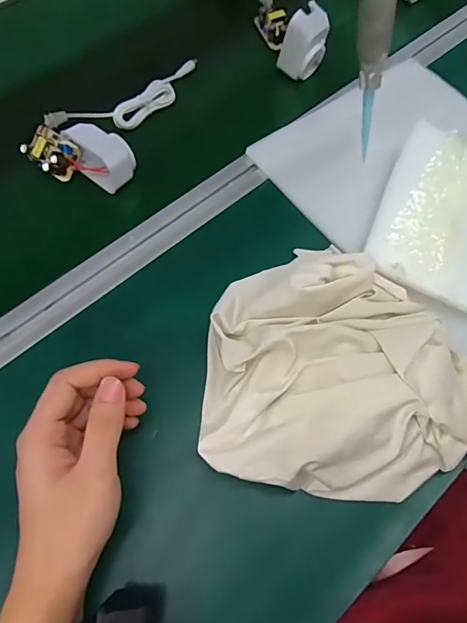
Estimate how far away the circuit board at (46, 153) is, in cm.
43.4
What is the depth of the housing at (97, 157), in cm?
41.9
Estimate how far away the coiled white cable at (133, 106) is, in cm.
46.7
